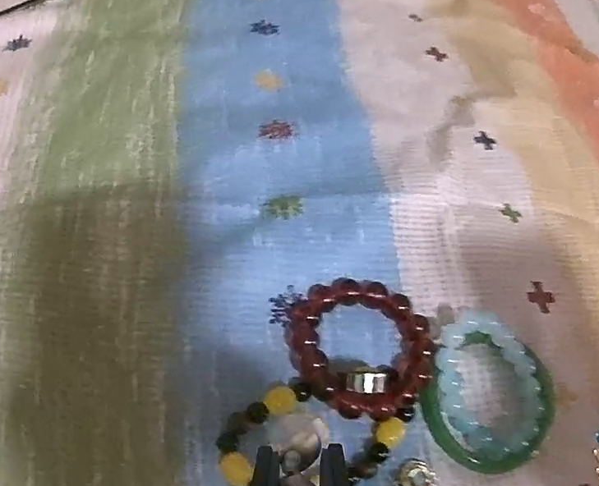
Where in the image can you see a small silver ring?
(413,481)

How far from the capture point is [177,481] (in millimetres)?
187

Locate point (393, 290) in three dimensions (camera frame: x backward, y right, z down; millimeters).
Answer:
(-255, 48, 23)

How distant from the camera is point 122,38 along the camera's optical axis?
1.106ft

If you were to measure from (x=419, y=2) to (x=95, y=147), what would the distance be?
0.33 m

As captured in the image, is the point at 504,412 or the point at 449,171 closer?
the point at 504,412

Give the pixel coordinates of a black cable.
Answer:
(2, 9)

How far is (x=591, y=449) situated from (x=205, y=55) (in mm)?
346

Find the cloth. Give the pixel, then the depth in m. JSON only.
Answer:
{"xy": [43, 169], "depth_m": 0.265}

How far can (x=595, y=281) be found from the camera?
281 mm

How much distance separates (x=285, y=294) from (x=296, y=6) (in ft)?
0.87

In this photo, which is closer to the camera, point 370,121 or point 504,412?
point 504,412

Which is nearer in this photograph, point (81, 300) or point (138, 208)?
point (81, 300)

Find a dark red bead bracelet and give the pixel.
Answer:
(360, 350)

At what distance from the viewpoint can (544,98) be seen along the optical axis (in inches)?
14.88

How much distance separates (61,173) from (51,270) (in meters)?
0.07

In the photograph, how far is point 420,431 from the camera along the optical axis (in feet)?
0.72

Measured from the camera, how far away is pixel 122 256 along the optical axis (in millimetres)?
241

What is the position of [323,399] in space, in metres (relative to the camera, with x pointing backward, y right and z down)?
(-0.213, 0.011, 0.068)

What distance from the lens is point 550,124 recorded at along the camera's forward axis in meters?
0.36

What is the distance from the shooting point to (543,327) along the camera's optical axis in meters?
0.26
